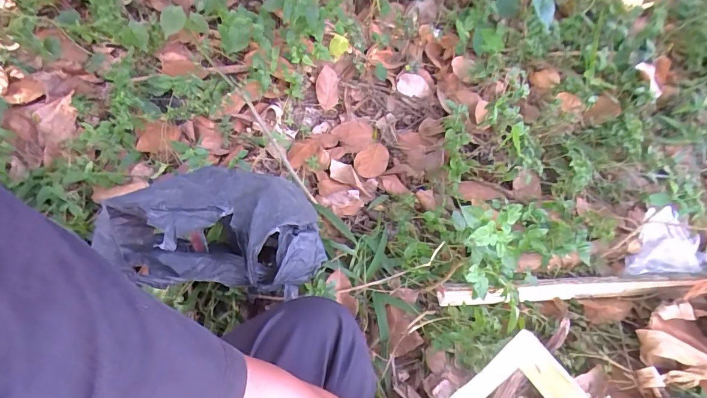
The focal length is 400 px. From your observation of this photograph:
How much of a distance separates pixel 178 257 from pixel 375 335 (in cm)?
30.4

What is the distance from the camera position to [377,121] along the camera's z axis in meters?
0.915

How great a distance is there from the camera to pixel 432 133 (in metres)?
0.898

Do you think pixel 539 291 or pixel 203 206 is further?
pixel 539 291

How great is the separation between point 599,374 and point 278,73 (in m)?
0.753

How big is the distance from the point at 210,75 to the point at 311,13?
272mm

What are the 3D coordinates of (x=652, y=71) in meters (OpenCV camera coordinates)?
(0.699, -0.297, 0.941)

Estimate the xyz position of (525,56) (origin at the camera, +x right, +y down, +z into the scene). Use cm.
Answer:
(45.5, -37.5, 106.3)

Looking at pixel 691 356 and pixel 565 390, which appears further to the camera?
pixel 691 356

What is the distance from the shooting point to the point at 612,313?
0.608m

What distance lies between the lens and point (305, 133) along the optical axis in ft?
2.844

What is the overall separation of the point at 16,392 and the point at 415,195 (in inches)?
25.10

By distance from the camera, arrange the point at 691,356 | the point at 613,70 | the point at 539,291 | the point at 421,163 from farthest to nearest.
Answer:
the point at 613,70
the point at 421,163
the point at 539,291
the point at 691,356

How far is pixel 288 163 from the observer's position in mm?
782

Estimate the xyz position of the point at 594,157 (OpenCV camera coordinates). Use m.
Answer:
(0.531, -0.091, 0.886)

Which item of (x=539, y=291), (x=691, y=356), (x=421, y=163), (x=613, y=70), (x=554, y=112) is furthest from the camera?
(x=613, y=70)

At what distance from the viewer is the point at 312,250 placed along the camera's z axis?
0.525 meters

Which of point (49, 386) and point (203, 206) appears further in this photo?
point (203, 206)

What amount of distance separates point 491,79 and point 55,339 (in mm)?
971

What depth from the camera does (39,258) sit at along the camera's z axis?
0.198 meters

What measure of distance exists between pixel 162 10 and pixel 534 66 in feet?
3.043

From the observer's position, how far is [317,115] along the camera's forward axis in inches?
35.78

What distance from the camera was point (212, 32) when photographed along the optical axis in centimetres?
88.4
